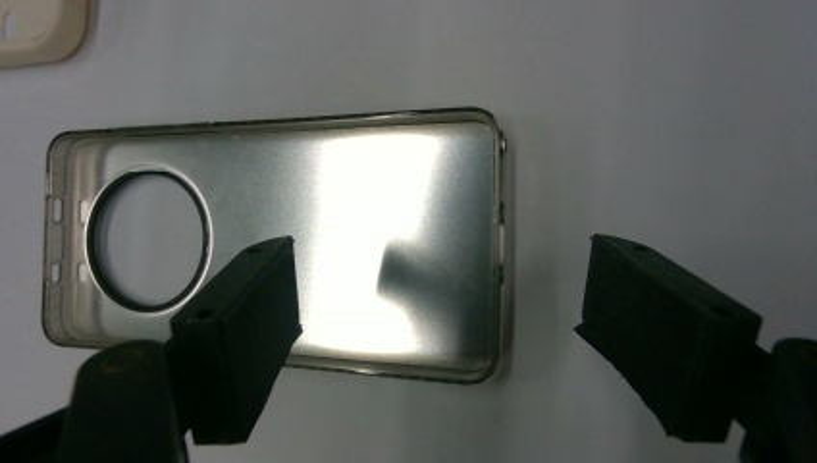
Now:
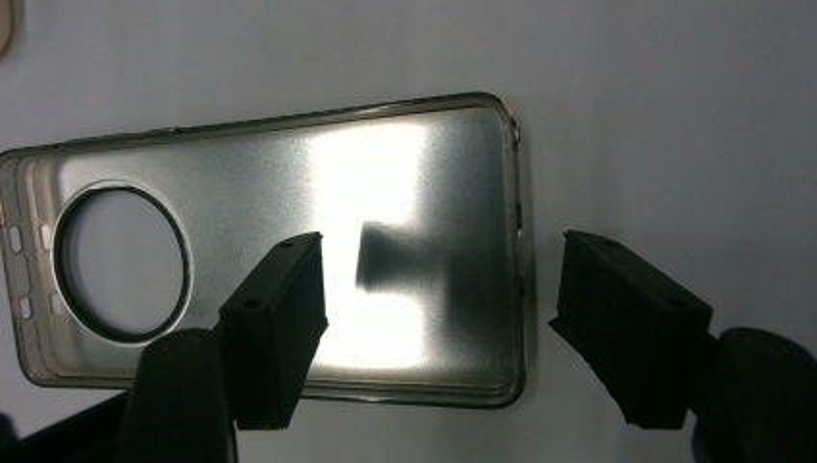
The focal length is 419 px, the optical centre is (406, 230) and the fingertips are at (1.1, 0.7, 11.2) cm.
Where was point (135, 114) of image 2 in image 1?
[180, 109]
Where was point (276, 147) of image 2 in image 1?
[298, 145]
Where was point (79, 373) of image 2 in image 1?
[93, 337]
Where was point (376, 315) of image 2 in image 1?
[370, 298]
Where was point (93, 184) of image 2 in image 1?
[133, 167]
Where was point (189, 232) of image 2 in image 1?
[213, 215]
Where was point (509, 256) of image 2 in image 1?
[492, 248]
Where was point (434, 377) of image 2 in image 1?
[417, 356]
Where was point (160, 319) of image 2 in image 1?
[175, 292]
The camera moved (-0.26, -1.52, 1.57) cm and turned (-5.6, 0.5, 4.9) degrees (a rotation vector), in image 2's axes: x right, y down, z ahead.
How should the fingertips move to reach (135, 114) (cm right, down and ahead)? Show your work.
Same point in image 1: (180, 109)
Lens distortion: small
With the camera's turn undone = (180, 109) rotated by (5.6, -0.5, -4.9) degrees = (156, 84)
Disparity in y = 84 - 114 = -30 px
Pixels from centre = 84 - 230 = -146 px
Depth = (focal length * move down - pixels from centre * move ahead) / disparity = (419 * (-1.52) - (-146) * 1.57) / (-30) = (-636.88 - (-229.22)) / (-30) = -407.66 / (-30) = 13.6 cm
Right of the camera = (x - centre x) * depth / focal length = (135 - 406) * 13.6 / 419 = -8.8 cm
Down from the camera = (y - centre y) * depth / focal length = (114 - 230) * 13.6 / 419 = -3.8 cm
Offset = (right, down, depth) - fingertips = (-8.8, -3.8, 13.6) - (1.1, 0.7, 11.2) = (-9.9, -4.5, 2.4) cm
Would the fingertips close on that exact spot? no
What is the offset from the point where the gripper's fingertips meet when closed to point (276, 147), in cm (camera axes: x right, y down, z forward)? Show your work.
Same point in image 1: (298, 145)
Lens distortion: small
With the camera's turn undone = (298, 145) rotated by (5.6, -0.5, -4.9) degrees = (283, 111)
Disparity in y = 111 - 147 = -36 px
Pixels from centre = 111 - 230 = -119 px
Depth = (focal length * move down - pixels from centre * move ahead) / disparity = (419 * (-1.52) - (-119) * 1.57) / (-36) = (-636.88 - (-186.83)) / (-36) = -450.05 / (-36) = 12.5 cm
Right of the camera = (x - centre x) * depth / focal length = (276 - 406) * 12.5 / 419 = -3.9 cm
Down from the camera = (y - centre y) * depth / focal length = (147 - 230) * 12.5 / 419 = -2.5 cm
Offset = (right, down, depth) - fingertips = (-3.9, -2.5, 12.5) - (1.1, 0.7, 11.2) = (-5.0, -3.2, 1.3) cm
Would the fingertips close on that exact spot? no
